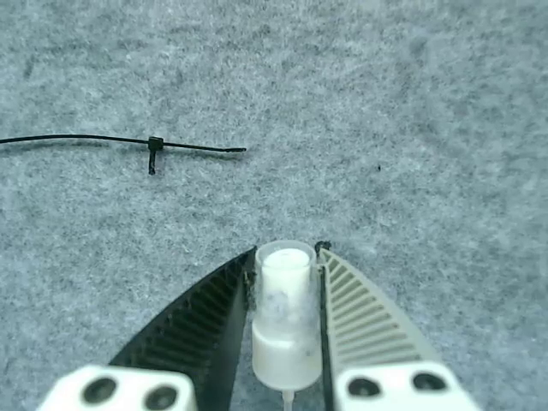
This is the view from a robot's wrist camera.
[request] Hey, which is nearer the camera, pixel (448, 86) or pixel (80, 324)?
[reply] Pixel (448, 86).
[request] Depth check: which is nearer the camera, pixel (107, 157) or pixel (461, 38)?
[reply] Pixel (461, 38).
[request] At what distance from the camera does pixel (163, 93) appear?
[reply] 14.6 cm.
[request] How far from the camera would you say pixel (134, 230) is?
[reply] 15.4 cm.
